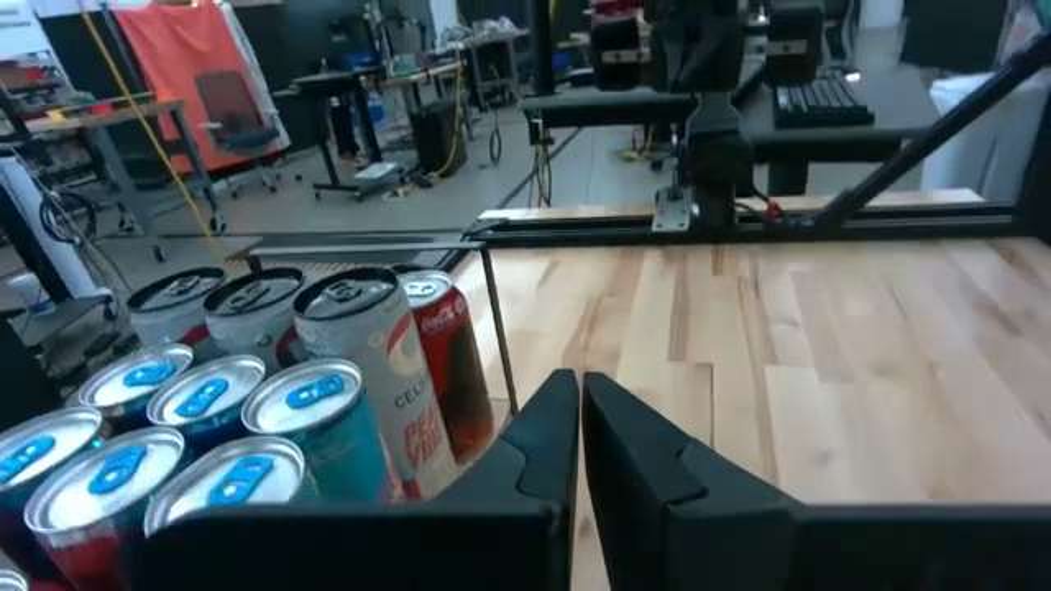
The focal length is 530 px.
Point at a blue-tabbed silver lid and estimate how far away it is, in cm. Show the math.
Pixel: (250, 473)
Endpoints: (154, 496), (304, 461)
Size in the image = √((304 - 154)² + (496 - 461)²) = 154 px
Physical size ≈ 5.3 cm
Depth = focal length × physical size / size in the image = 530 × 5.3 / 154 = 18.2 cm
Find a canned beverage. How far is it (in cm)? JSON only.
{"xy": [355, 325], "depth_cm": 25.2}
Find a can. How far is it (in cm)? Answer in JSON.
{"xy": [86, 509], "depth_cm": 19.2}
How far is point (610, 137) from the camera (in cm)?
459.1
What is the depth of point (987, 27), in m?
2.75
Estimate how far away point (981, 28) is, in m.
2.78
